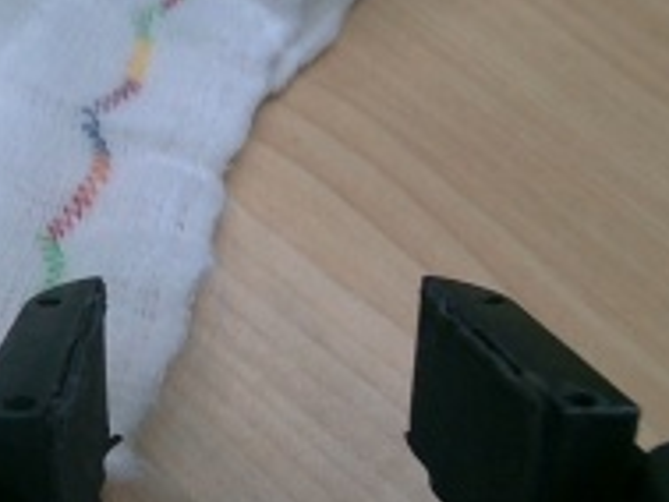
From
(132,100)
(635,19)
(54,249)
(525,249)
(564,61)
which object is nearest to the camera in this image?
(54,249)

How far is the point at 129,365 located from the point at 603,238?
4.84 inches

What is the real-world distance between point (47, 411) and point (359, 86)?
6.00 inches

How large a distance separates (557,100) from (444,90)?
0.033m

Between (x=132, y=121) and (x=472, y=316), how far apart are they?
0.348ft

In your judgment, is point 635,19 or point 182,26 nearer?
point 182,26

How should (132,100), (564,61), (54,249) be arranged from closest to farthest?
(54,249), (132,100), (564,61)

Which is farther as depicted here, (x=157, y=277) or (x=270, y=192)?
(x=270, y=192)

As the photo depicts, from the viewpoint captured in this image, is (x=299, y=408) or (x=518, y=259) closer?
(x=299, y=408)

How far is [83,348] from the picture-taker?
77mm

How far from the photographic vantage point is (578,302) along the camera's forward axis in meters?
0.189

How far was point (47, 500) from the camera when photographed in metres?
0.064

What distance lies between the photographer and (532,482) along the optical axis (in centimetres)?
7.3

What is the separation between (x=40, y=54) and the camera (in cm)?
17.0

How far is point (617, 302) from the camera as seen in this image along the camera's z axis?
19.2 cm

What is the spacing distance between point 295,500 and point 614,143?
0.441ft

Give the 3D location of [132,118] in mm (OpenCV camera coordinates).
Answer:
(-45, -30, 169)

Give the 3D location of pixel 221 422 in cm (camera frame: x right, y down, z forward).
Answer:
(-2.2, 3.3, 14.5)

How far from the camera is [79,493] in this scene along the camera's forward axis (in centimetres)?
7.2

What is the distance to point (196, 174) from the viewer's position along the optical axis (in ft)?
0.545

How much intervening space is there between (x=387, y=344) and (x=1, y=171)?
89 mm

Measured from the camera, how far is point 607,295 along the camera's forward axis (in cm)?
19.2

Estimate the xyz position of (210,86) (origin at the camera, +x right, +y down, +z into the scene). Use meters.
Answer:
(-0.029, -0.039, 0.180)
